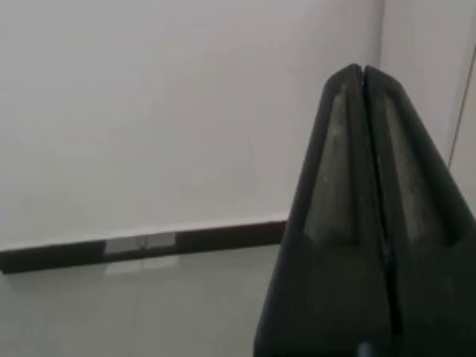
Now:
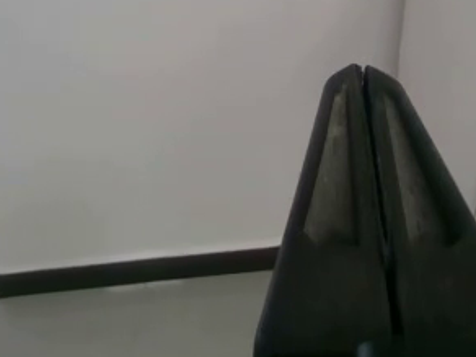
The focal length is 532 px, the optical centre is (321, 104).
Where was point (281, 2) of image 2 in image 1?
out of view
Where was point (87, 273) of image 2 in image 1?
[91, 248]
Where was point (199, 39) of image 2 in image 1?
[198, 18]
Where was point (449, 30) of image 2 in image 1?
[424, 0]
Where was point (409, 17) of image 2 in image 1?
out of view
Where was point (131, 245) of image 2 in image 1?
[133, 220]
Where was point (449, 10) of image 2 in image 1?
out of view
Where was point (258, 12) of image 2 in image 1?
out of view
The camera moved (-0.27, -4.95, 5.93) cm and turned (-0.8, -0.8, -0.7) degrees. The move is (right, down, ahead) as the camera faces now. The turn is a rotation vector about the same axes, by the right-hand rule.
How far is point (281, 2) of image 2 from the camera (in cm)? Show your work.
In image 1: out of view, so can't triangulate
Depth by eye ≈ 65.2 cm
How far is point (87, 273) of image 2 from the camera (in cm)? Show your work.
In image 1: (91, 248)
Lens distortion: small
With the camera's turn undone = (91, 248) rotated by (0.8, 0.8, 0.7) degrees = (99, 236)
Disparity in y = 236 − 273 = -37 px
Pixels from centre = 236 − 104 = 132 px
Depth = (focal length × move down − pixels from centre × move ahead) ÷ disparity = (532 × (-4.95) − 132 × 5.93) ÷ (-37) = (-2633.4 − 782.76) ÷ (-37) = -3416.16 ÷ (-37) = 92.3 cm
